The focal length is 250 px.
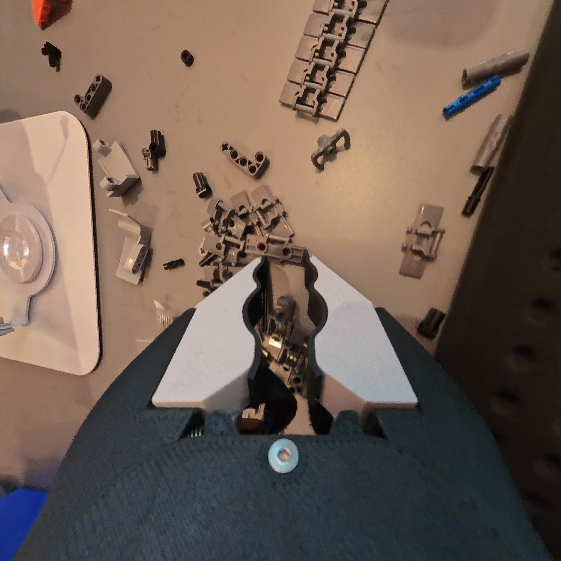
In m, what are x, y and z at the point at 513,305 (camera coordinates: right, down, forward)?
(0.104, 0.012, 0.108)

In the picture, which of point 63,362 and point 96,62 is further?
point 63,362

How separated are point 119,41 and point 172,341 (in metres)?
0.239

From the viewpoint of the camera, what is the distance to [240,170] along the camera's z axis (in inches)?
6.57

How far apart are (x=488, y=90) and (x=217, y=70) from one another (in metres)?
0.156

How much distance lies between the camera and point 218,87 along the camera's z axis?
16.7 centimetres

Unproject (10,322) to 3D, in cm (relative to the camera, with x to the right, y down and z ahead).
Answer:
(-25.4, 4.0, 23.6)

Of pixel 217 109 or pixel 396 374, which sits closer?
pixel 396 374

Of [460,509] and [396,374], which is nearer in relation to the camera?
[460,509]

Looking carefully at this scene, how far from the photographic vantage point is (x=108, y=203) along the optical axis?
0.206 metres

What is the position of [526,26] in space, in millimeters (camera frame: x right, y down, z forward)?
(114, -118, 114)

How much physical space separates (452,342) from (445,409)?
0.258 ft

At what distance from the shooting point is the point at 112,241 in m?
0.208

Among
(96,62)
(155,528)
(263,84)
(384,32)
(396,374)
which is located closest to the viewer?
(155,528)

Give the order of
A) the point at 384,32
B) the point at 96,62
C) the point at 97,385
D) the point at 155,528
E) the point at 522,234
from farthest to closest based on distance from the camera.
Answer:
the point at 97,385 → the point at 96,62 → the point at 384,32 → the point at 522,234 → the point at 155,528

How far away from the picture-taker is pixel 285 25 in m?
0.150

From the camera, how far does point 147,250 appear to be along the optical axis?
192 millimetres

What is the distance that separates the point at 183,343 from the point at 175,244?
12.8cm

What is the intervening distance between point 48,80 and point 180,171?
6.09 inches

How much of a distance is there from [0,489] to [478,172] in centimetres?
52.8

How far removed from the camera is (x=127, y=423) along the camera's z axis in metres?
0.059

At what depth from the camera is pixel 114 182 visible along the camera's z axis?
0.179 meters

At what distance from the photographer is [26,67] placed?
0.222 meters
